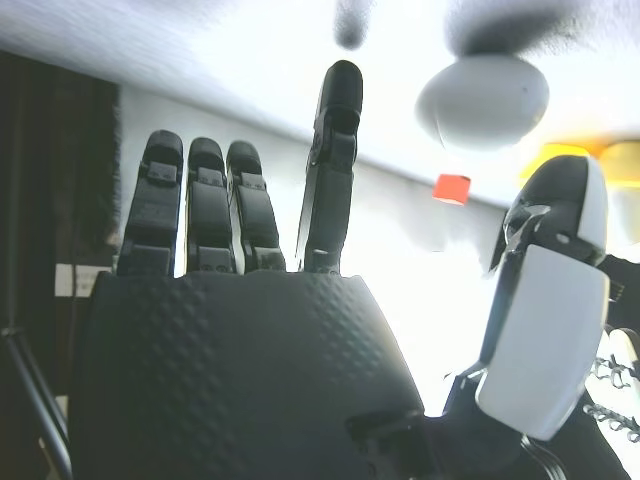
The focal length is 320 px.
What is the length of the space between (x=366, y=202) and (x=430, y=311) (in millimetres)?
251

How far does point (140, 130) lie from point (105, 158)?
4.9 cm

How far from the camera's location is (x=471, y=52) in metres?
0.120

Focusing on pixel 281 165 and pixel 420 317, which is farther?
pixel 420 317

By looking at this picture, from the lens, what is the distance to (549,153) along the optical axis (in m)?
0.204

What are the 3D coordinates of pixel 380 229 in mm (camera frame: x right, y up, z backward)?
(87, 42, -472)

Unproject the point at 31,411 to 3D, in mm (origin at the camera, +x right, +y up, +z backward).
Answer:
(-312, -165, -321)

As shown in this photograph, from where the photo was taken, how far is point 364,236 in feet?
1.530

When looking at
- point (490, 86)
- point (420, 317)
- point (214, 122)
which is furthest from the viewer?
point (420, 317)

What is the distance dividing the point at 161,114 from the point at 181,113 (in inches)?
0.73

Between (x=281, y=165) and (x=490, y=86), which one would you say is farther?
(x=281, y=165)

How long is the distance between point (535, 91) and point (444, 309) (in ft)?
1.693

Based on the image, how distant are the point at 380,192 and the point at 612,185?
288 mm

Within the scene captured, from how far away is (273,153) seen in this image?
35.1 cm

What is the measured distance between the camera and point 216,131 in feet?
1.034

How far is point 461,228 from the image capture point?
21.64 inches

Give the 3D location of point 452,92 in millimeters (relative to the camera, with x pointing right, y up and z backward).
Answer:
(48, 61, -115)

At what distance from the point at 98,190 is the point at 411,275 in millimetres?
443

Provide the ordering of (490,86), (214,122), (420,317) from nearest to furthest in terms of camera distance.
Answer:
1. (490,86)
2. (214,122)
3. (420,317)

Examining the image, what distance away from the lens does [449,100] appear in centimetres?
11.6

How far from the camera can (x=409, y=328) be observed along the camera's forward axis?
55.2 cm

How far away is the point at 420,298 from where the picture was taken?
54.8cm
